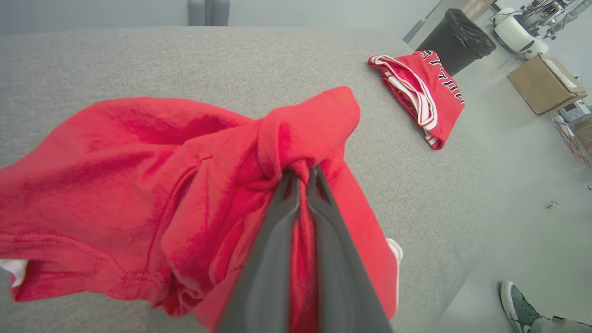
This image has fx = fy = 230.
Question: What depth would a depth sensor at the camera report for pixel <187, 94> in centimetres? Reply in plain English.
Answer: That's 24.2 cm.

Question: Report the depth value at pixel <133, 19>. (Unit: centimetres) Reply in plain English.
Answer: 49.1 cm.

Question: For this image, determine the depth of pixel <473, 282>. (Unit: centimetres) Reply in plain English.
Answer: It's about 80.3 cm away.

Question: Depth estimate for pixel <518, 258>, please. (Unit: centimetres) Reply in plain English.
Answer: Roughly 95.4 cm.

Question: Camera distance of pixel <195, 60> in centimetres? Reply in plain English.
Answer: Looks like 27.2 cm.

